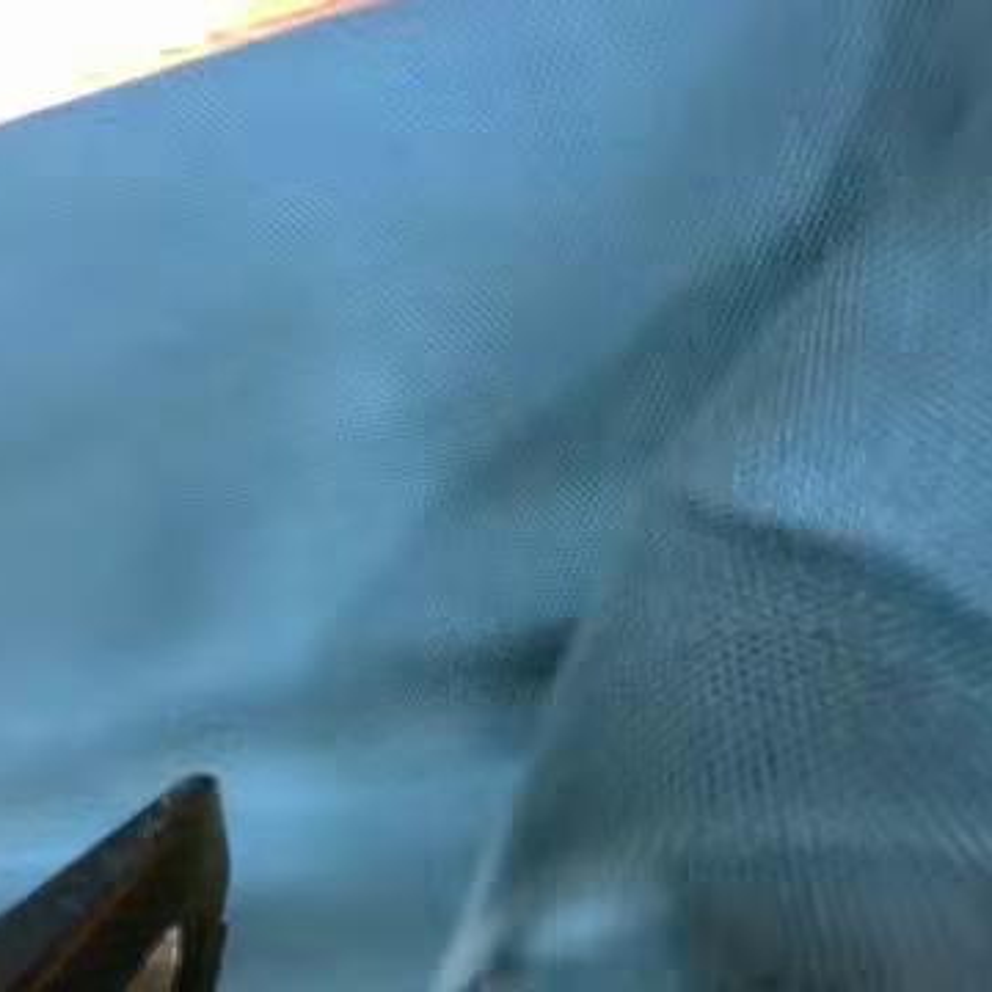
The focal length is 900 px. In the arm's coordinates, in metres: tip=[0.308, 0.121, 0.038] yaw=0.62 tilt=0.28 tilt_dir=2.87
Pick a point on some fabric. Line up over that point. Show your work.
Fabric: at (613, 431)
Going straight down, the gripper lands at: (560, 650)
Offset right in the image ≈ 0.008 m
Offset up in the image ≈ 0.035 m
Image right, in the arm's axes = (cos(yaw), sin(yaw)) = (cos(0.62), sin(0.62)) = (0.814, 0.581)
Image up, in the arm's axes = (-sin(yaw), cos(yaw)) = (-0.581, 0.814)
Move = offset right × image right + offset up × image up = 0.008 × (0.814, 0.581) + 0.035 × (-0.581, 0.814) = (-0.014, 0.033) m
Goal = tip + move = (0.308, 0.121) + (-0.014, 0.033) = (0.294, 0.154) m
Length of the move = √((-0.014)² + 0.033²) = 0.036 m
Lined up already (within 0.02 m)? 0.036 ≥ 0.02, so no
